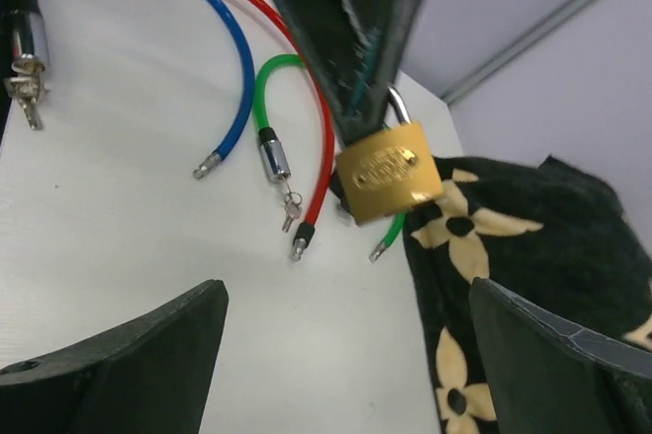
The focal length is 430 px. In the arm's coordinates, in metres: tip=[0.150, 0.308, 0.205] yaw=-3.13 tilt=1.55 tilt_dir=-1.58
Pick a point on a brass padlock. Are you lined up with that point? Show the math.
Brass padlock: pixel (387, 172)
Spot straight below the gripper: (137, 405)
Offset right in the picture ≈ 0.000 m
Offset up in the picture ≈ 0.040 m
Picture right, in the arm's axes = (cos(yaw), sin(yaw)) = (cos(-3.13), sin(-3.13)) = (-1.000, -0.012)
Picture up, in the arm's axes = (-sin(yaw), cos(yaw)) = (0.012, -1.000)
Move = offset right · picture right + offset up · picture up = 0.000 · (-1.000, -0.012) + 0.040 · (0.012, -1.000) = (0.000, -0.040) m
Target = tip + move = (0.150, 0.308) + (0.000, -0.040) = (0.150, 0.268) m
Length of the move = √(0.000² + (-0.040)²) = 0.040 m
Lined up (within 0.02 m)? 0.040 ≥ 0.02, so no
